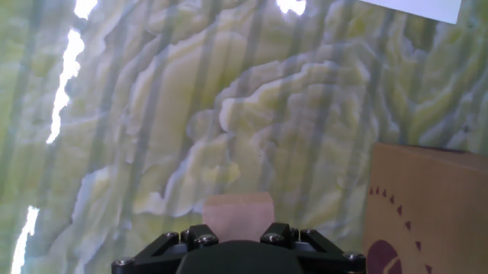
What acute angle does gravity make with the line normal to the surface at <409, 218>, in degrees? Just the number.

90

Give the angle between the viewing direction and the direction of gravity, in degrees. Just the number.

2

